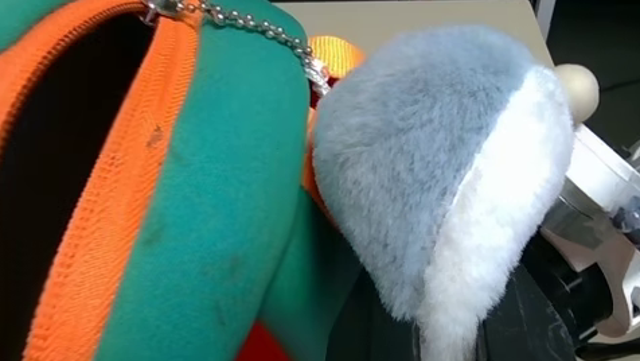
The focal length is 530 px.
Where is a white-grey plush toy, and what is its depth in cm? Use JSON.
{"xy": [437, 163], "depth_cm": 8.8}
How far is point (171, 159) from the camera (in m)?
0.103
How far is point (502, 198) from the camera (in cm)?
8.8
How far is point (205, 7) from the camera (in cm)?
14.0
